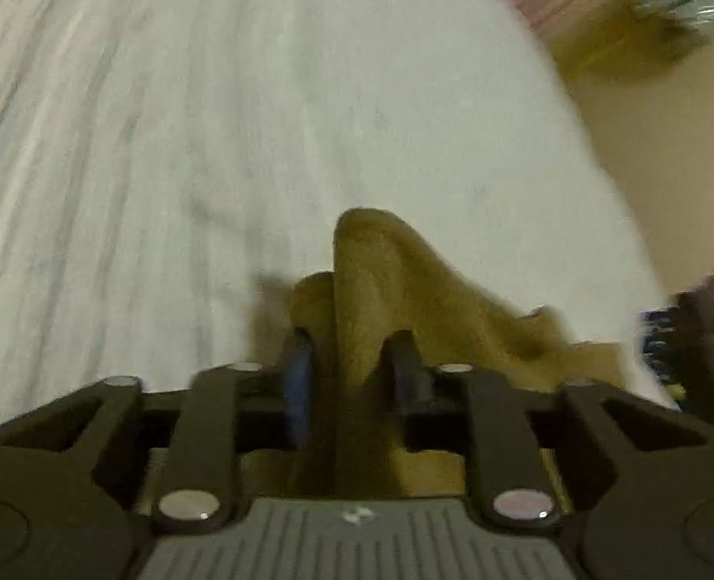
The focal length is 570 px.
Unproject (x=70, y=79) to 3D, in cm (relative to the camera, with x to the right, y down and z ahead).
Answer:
(-9.2, -6.4, 15.7)

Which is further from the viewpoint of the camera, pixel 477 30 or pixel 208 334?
pixel 477 30

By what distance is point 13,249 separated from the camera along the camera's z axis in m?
0.12

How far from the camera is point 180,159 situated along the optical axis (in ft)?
0.62

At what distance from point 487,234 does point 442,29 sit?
33.3 cm

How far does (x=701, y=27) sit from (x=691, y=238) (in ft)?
2.65

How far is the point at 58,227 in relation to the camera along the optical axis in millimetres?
133

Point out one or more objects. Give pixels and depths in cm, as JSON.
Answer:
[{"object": "bed", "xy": [63, 60], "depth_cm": 15.7}]

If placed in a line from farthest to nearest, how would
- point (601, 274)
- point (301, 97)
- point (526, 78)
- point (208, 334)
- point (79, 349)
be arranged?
point (526, 78), point (601, 274), point (301, 97), point (208, 334), point (79, 349)

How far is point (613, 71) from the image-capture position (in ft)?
7.07

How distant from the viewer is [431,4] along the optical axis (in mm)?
654

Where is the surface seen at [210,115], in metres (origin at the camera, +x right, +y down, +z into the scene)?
(-0.060, -0.070, 0.219)

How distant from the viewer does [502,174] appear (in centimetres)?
54.0

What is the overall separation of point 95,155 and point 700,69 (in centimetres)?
241.0

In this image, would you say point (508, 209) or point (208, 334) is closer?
point (208, 334)

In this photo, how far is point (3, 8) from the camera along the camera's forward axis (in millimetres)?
141

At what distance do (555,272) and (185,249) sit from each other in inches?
17.41

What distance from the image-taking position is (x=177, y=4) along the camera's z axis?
234 millimetres
